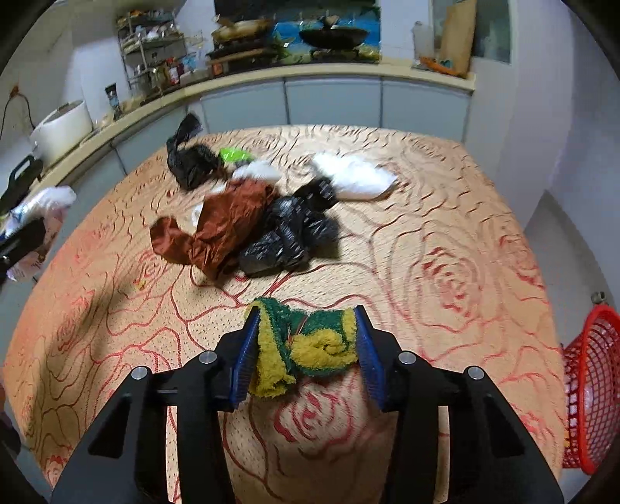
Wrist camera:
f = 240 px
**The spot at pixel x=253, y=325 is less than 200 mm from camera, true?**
yes

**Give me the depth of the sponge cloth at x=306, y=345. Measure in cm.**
10.6 cm

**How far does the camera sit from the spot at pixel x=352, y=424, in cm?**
10.1 cm

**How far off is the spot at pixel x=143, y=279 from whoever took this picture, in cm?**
18.1 cm

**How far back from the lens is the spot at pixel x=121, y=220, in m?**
0.257 m

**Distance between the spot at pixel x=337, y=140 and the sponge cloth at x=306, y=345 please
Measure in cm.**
32.5 cm

